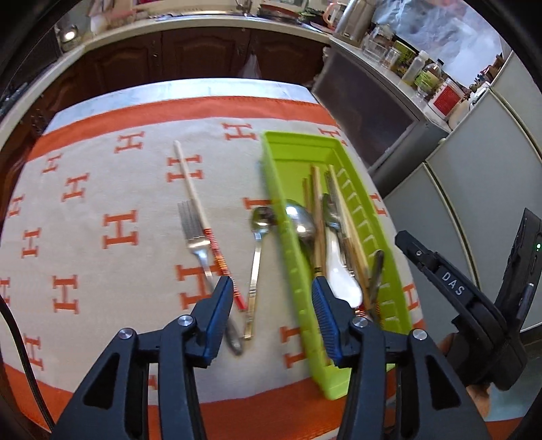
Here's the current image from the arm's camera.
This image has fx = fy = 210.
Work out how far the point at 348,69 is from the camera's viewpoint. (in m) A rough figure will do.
0.61

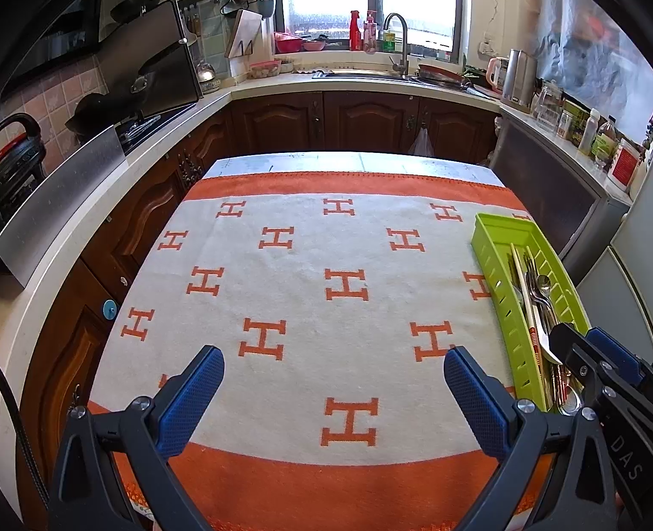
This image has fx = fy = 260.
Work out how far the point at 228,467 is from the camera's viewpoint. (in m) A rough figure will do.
0.17

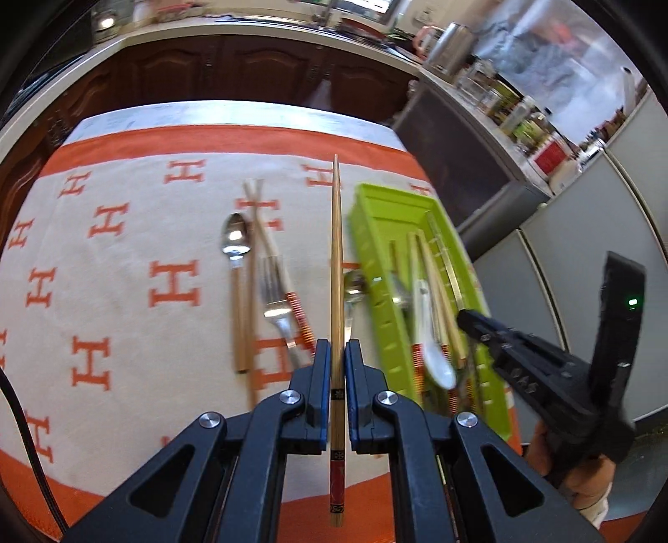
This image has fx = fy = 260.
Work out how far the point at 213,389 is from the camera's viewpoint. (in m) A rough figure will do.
0.17

